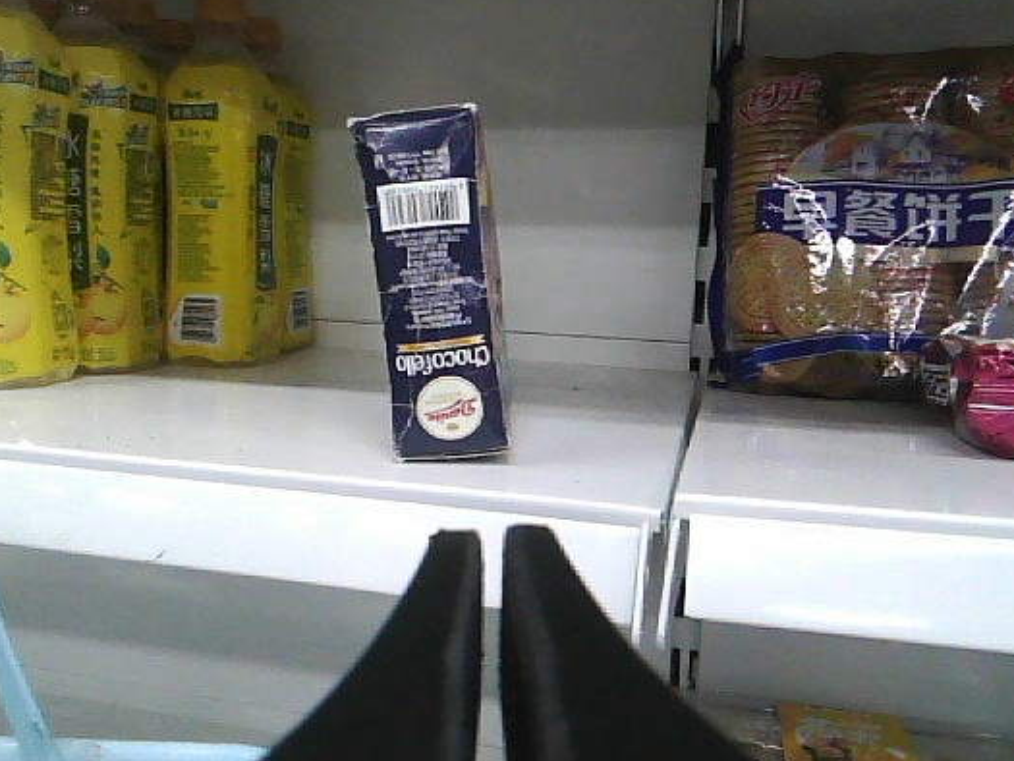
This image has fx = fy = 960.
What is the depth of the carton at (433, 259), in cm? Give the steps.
True size ≈ 12.0 cm
Endpoints: (413, 110), (461, 458)
Size in pixels = sqrt((461 - 413)^2 + (458 - 110)^2) = 351 px
Distance = focal length * true size / size in pixels = 960 * 12.0 / 351 = 32.8 cm
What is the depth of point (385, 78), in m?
0.637
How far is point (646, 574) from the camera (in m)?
0.276
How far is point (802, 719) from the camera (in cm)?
58.9
